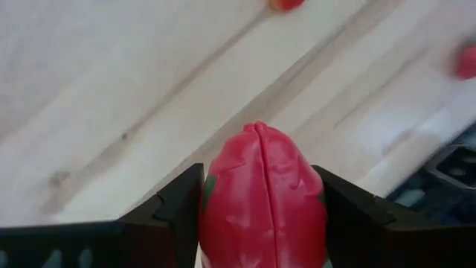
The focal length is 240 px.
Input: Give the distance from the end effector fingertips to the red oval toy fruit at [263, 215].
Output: ~3.5 cm
